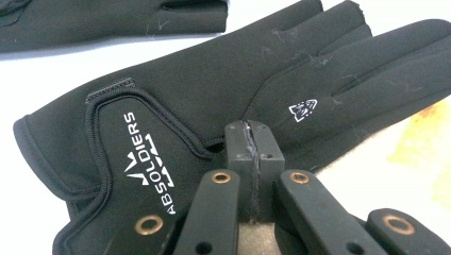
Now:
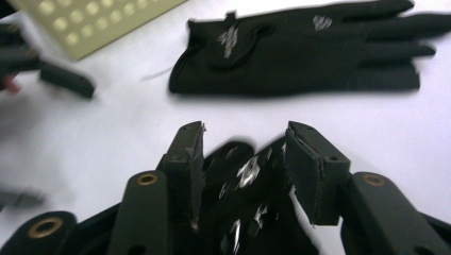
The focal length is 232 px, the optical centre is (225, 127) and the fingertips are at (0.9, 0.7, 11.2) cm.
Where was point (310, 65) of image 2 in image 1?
[105, 7]
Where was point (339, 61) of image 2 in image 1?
[140, 1]
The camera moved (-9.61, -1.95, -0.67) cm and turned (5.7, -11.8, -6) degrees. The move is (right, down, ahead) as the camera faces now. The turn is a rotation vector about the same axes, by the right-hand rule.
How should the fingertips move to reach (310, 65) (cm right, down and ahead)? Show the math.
Match in image 1: (105, 7)
Lens distortion: small
Corrected for the turn = (105, 7) rotated by (-5.7, 11.8, 6) degrees = (174, 34)
Parallax in x = 174 - 310 = -136 px
Pixels from centre = 174 - 225 = -51 px
Depth = (focal length · move right - pixels from centre · move ahead) / parallax = (232 · (-9.61) - (-51) · (-0.67)) / (-136) = (-2229.52 - 34.17) / (-136) = -2263.69 / (-136) = 16.6 cm
Right of the camera = (x - centre x) · depth / focal length = (310 - 225) · 16.6 / 232 = 6.1 cm
Down from the camera = (y - centre y) · depth / focal length = (65 - 127) · 16.6 / 232 = -4.4 cm
From the fingertips = (right, down, depth) - fingertips = (6.1, -4.4, 16.6) - (0.9, 0.7, 11.2) = (5.2, -5.1, 5.4) cm
Would closing now pinch that exact spot? no
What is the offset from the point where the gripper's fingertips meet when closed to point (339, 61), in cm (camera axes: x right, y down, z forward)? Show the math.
Match in image 1: (140, 1)
Lens distortion: small
Corrected for the turn = (140, 1) rotated by (-5.7, 11.8, 6) degrees = (205, 29)
Parallax in x = 205 - 339 = -134 px
Pixels from centre = 205 - 225 = -20 px
Depth = (focal length · move right - pixels from centre · move ahead) / parallax = (232 · (-9.61) - (-20) · (-0.67)) / (-134) = (-2229.52 - 13.4) / (-134) = -2242.92 / (-134) = 16.7 cm
Right of the camera = (x - centre x) · depth / focal length = (339 - 225) · 16.7 / 232 = 8.2 cm
Down from the camera = (y - centre y) · depth / focal length = (61 - 127) · 16.7 / 232 = -4.8 cm
From the fingertips = (right, down, depth) - fingertips = (8.2, -4.8, 16.7) - (0.9, 0.7, 11.2) = (7.3, -5.5, 5.5) cm
Would closing now pinch that exact spot? no
